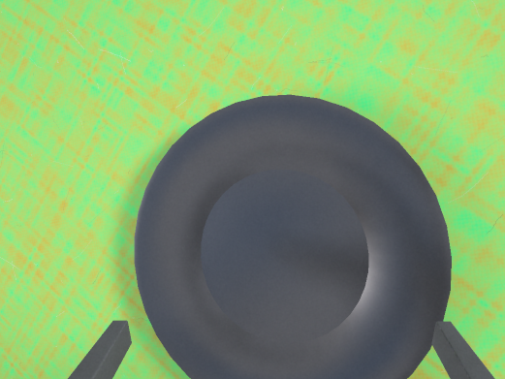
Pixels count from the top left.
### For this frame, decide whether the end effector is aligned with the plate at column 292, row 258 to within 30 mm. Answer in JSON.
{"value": true}

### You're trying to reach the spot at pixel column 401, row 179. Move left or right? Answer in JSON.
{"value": "right"}

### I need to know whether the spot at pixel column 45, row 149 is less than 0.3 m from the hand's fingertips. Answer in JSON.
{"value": true}

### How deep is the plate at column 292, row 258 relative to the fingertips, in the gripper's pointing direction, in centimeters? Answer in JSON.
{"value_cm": 7.7}

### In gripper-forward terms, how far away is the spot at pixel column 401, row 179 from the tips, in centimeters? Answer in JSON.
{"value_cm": 6.7}

